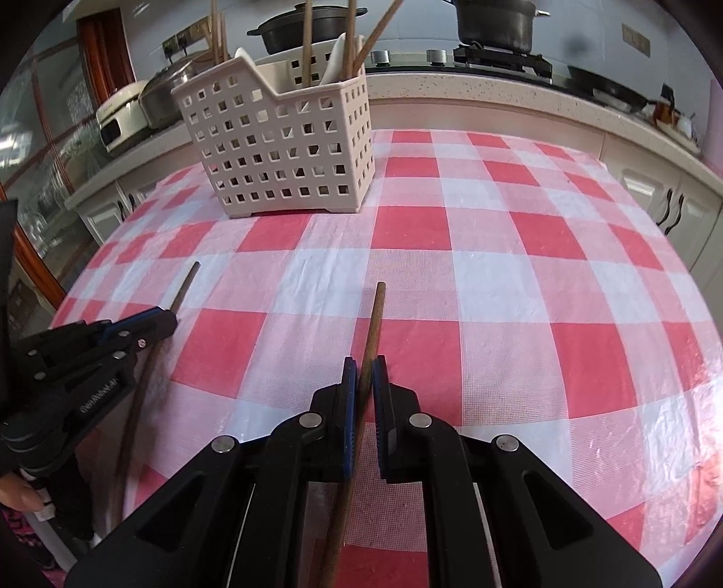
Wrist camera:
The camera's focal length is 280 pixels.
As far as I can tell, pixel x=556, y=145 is 32.9 centimeters from the camera.
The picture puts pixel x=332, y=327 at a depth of 15.4 centimeters.
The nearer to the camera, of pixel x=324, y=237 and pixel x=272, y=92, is pixel x=272, y=92.
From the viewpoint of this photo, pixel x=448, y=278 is 16.6 centimeters away.
